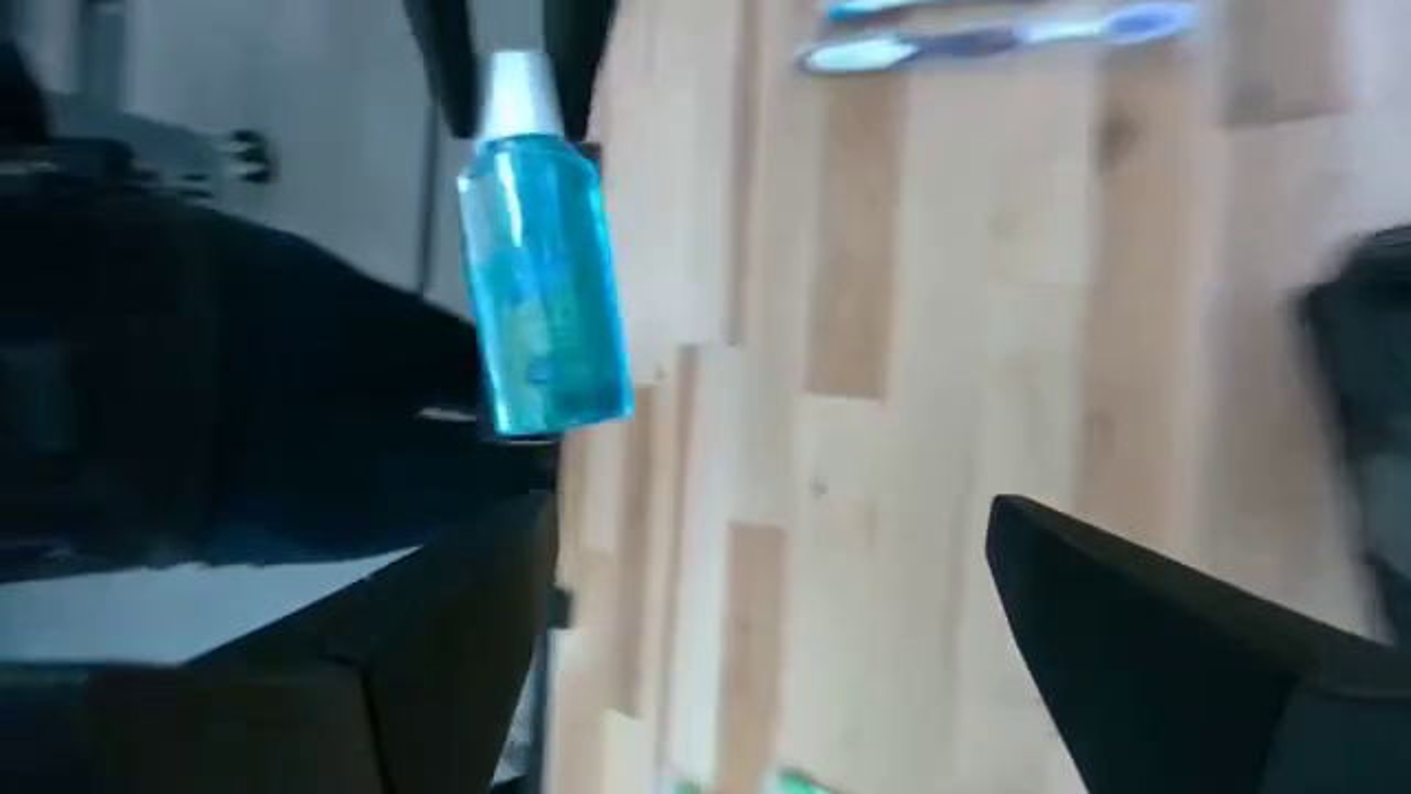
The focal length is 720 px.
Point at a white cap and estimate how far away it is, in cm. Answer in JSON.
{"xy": [516, 91], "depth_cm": 16.3}
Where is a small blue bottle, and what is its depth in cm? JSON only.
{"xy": [541, 279], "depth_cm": 16.7}
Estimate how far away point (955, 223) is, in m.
0.342
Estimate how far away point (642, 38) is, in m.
0.464
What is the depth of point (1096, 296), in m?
0.306
